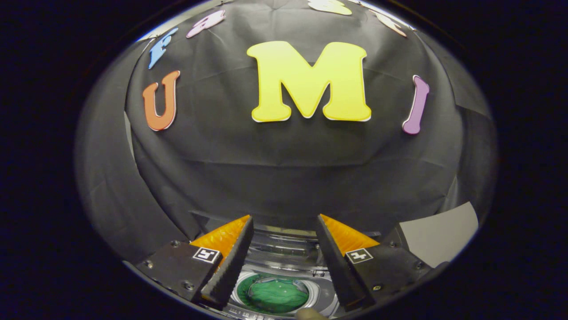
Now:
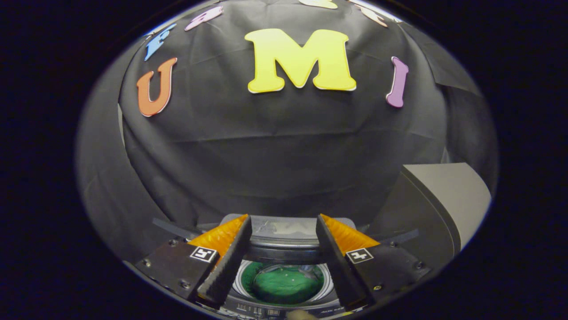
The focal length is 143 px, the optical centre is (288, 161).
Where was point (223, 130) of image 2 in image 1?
[229, 155]
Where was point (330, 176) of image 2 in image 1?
[334, 203]
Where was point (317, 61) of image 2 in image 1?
[328, 85]
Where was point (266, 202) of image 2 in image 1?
[270, 221]
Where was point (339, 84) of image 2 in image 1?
[352, 114]
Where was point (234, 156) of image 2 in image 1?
[240, 180]
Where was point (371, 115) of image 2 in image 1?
[383, 145]
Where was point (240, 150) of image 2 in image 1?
[246, 175]
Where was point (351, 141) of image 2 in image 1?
[359, 172]
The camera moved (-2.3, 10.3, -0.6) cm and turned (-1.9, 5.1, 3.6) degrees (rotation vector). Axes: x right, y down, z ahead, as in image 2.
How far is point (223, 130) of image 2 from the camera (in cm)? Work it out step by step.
Match in image 1: (229, 155)
Lens distortion: too large to triangulate
Depth by eye ≈ 47.4 cm
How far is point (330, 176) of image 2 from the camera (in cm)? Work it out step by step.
Match in image 1: (334, 203)
Lens distortion: too large to triangulate
Depth by eye ≈ 59.1 cm
